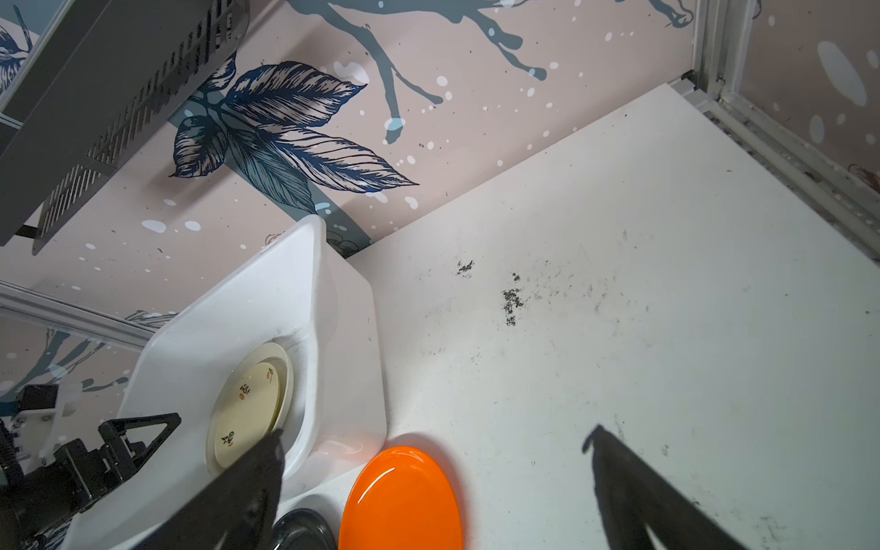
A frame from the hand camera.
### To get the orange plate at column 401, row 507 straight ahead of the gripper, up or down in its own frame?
down

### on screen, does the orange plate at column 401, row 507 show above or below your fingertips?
below

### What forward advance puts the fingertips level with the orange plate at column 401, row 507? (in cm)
13.1 cm

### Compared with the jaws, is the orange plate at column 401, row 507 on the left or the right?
left

